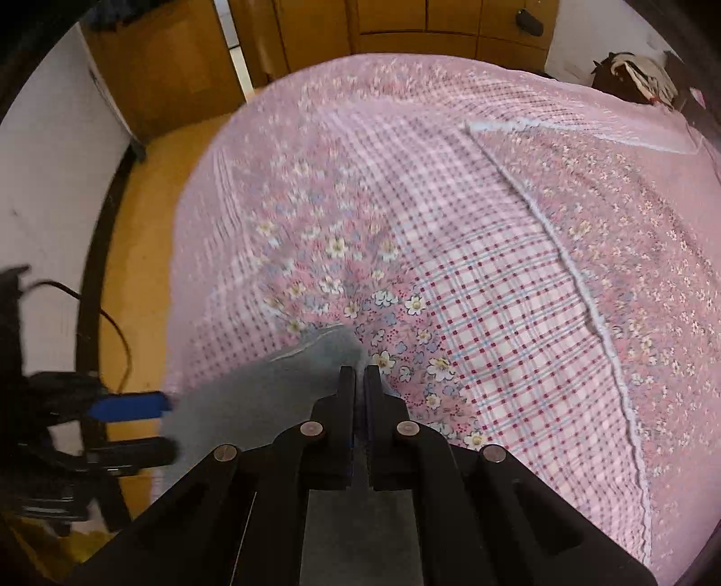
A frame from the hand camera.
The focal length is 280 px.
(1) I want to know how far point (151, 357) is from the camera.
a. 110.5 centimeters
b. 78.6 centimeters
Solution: b
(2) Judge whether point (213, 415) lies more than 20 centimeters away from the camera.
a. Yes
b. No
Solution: b
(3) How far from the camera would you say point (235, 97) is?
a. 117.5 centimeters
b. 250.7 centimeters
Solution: a
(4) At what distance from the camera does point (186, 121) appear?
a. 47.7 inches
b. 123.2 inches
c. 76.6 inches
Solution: a
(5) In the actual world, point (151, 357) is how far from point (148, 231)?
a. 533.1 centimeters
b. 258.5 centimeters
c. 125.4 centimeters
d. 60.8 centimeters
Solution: d
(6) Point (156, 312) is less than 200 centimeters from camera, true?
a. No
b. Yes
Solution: b
